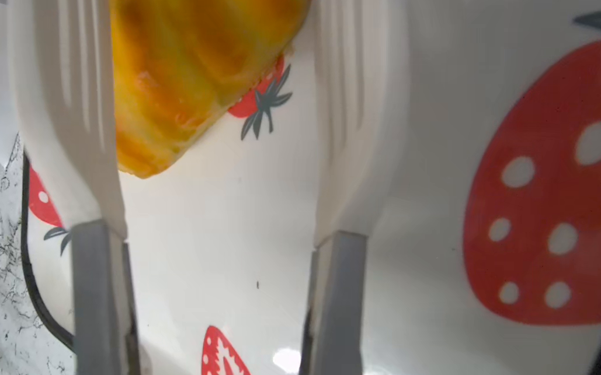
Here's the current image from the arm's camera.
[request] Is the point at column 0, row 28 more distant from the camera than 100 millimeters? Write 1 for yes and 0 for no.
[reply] 1
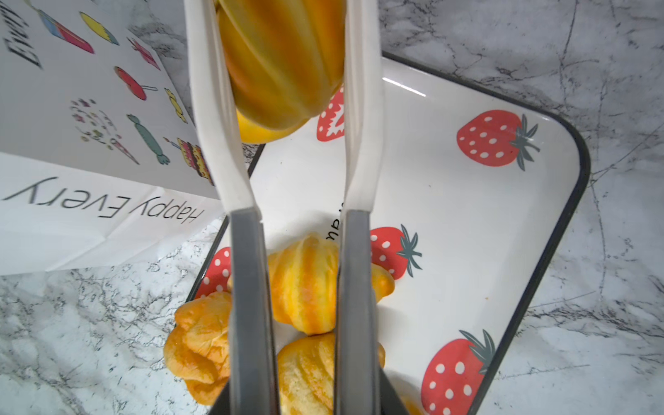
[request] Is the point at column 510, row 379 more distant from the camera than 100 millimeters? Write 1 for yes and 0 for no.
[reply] 1
